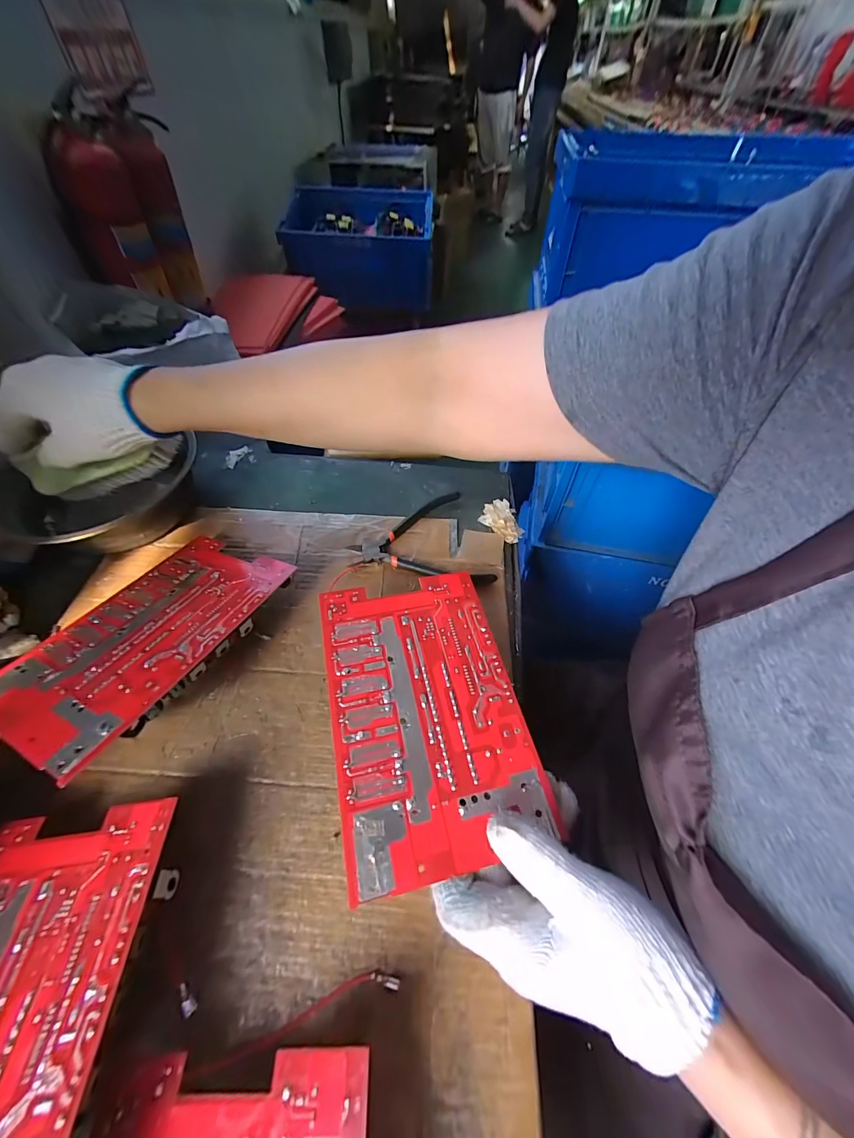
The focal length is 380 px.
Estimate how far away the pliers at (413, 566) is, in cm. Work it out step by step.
Opposite edges: (349, 549), (459, 499)
Real size across the view ≈ 12.6 cm
Size in pixels = √((459 - 349)² + (549 - 499)²) = 121 px
Depth = focal length · real size / size in pixels = 380 · 12.6 / 121 = 39.6 cm
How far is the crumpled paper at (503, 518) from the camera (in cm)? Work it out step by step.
Opposite edges: (484, 505), (522, 533)
Real size across the view ≈ 5.2 cm
Size in pixels = √((522 - 484)² + (533 - 505)²) = 47 px
Depth = focal length · real size / size in pixels = 380 · 5.2 / 47 = 42.0 cm
